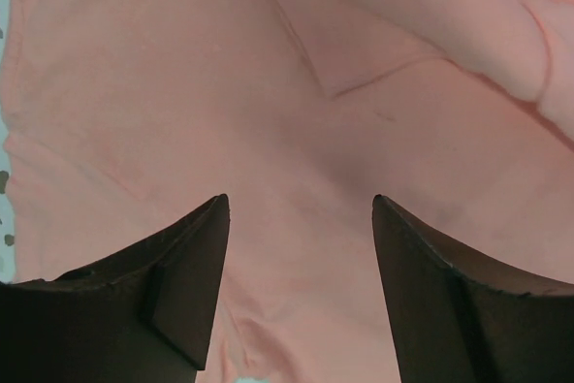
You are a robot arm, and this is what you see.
- The pink cloth seen at [182, 55] sideways from the fingers: how far? In centimeters, please.
- 6 centimeters left
- What forward distance along the gripper's pointing direction separates the fingertips from the pink cloth seen at [182, 55]? In centimeters, please.
- 8 centimeters
